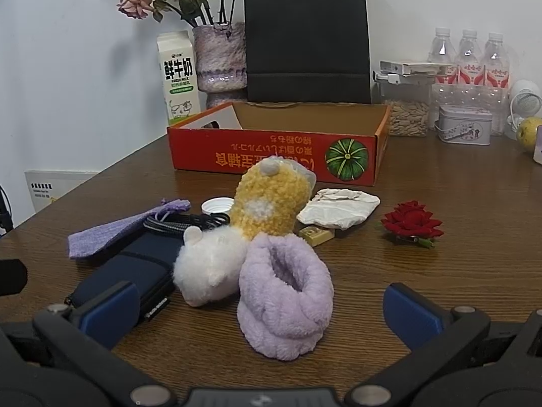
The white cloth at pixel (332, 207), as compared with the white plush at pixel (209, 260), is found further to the right in the image.
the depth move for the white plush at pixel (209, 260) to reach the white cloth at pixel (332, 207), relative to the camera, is farther
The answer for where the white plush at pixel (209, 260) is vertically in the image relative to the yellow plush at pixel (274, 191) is down.
